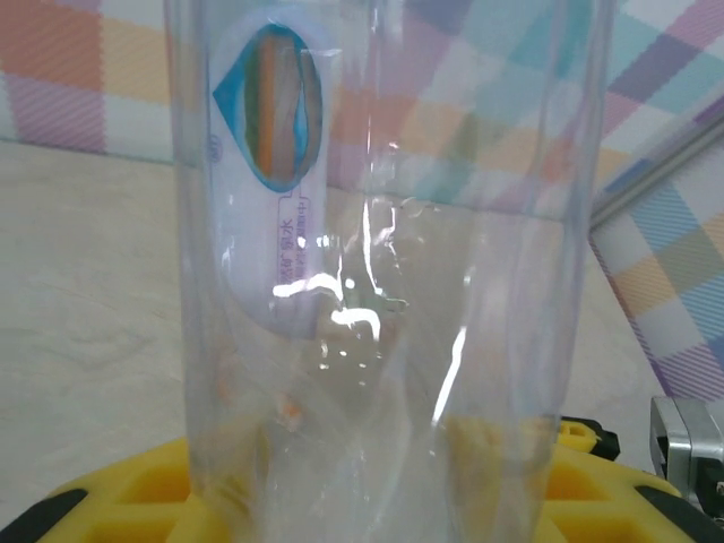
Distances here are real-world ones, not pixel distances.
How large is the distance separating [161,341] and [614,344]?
69.9 cm

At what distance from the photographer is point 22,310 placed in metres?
0.407

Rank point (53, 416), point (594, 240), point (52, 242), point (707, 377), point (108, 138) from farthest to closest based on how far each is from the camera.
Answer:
1. point (594, 240)
2. point (707, 377)
3. point (108, 138)
4. point (52, 242)
5. point (53, 416)

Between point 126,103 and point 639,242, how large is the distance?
0.870m

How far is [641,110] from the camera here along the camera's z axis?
66.5 centimetres

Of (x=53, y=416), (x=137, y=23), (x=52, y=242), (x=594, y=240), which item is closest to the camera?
(x=53, y=416)

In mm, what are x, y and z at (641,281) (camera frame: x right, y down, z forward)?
(534, 15, 821)

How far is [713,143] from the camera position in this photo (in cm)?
71.7

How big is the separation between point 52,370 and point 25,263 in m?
0.116

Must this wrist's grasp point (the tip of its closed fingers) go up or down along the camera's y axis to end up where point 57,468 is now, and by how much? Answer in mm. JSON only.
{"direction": "down", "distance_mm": 125}

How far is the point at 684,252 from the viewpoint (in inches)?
29.85

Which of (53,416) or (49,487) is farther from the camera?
(53,416)

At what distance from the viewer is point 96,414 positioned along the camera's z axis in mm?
389

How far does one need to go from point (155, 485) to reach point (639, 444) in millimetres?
760

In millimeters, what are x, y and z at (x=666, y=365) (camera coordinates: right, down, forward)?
(548, 164, 774)

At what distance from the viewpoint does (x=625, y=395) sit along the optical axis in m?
0.687

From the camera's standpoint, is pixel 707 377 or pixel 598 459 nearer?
pixel 598 459

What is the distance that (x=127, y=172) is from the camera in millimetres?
529

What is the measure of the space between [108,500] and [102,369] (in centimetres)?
40.6

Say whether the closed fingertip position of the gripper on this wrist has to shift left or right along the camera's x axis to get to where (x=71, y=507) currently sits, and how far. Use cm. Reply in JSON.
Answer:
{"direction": "left", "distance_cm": 3.9}

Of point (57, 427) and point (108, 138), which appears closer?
point (57, 427)

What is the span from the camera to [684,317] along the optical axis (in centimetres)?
75.3

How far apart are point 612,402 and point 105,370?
681 mm

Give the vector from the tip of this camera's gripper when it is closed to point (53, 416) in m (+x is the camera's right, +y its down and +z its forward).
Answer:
(-0.259, 0.088, 0.283)

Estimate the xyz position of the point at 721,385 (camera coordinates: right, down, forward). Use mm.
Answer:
(583, 179, 701)

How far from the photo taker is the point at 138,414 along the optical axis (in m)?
0.402

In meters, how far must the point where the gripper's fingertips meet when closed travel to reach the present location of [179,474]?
0.037
